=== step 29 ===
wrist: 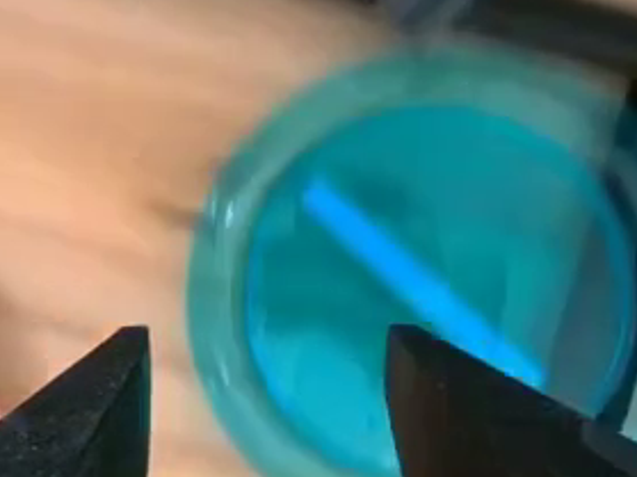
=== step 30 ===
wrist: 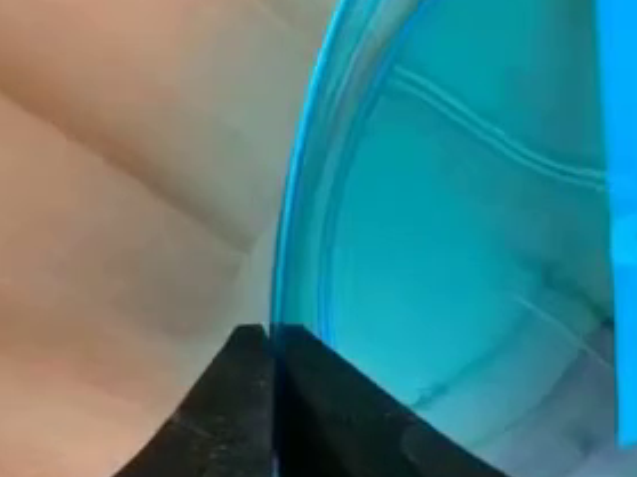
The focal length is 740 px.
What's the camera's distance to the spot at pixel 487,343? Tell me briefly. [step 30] Roughly 15.8 centimeters.
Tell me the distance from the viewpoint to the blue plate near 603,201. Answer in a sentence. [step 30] I'd estimate 16.1 centimeters.
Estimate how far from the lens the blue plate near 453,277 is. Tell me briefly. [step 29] 26.3 centimeters or so.
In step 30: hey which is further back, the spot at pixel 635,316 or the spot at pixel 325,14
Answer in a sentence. The spot at pixel 635,316 lies farther out.
